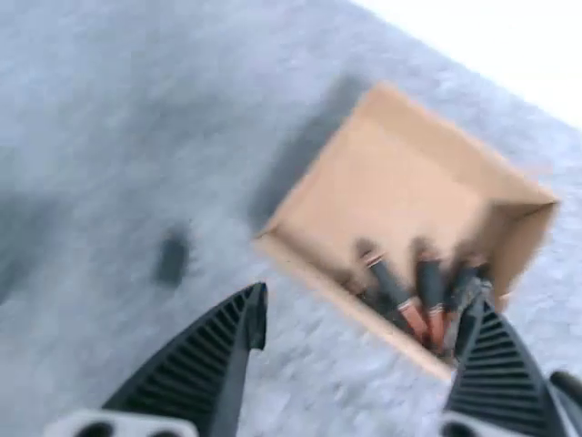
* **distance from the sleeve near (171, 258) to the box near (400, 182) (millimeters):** 184
